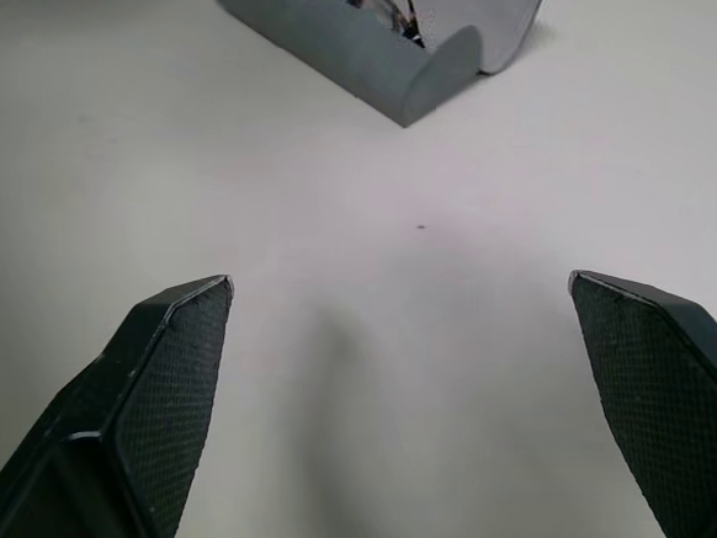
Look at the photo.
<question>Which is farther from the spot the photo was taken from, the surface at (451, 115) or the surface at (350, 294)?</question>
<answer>surface at (451, 115)</answer>
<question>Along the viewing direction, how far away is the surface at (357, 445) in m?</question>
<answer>0.139</answer>
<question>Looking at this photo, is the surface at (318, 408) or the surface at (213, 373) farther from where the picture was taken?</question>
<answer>surface at (318, 408)</answer>
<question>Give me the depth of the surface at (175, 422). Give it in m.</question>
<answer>0.071</answer>
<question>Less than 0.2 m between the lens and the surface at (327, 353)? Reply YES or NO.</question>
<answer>YES.</answer>
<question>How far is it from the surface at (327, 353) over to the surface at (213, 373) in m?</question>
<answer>0.068</answer>
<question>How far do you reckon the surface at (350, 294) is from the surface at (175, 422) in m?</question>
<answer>0.102</answer>
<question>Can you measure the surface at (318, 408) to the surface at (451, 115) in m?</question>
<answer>0.153</answer>
